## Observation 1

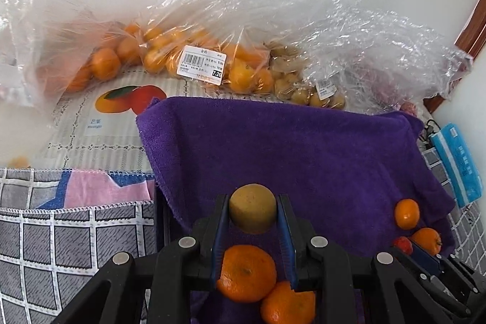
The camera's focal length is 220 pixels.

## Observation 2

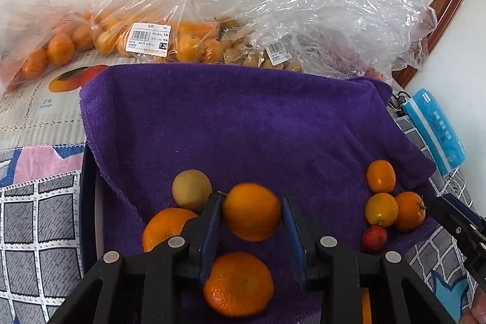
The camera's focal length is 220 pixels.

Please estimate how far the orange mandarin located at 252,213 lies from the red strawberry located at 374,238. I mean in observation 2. ~12.1 cm
